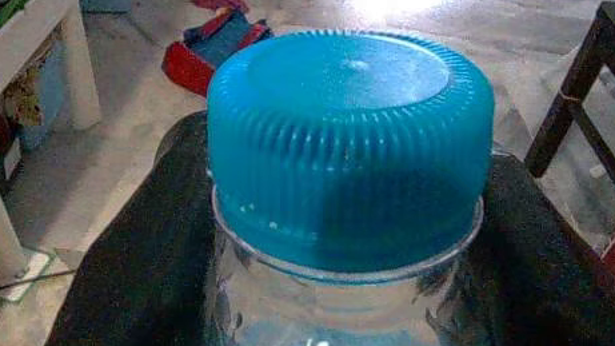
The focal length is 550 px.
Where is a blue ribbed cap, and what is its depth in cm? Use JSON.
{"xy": [350, 138], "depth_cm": 5.6}
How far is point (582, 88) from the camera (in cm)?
100.6
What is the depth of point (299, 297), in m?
0.061
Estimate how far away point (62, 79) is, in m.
1.122
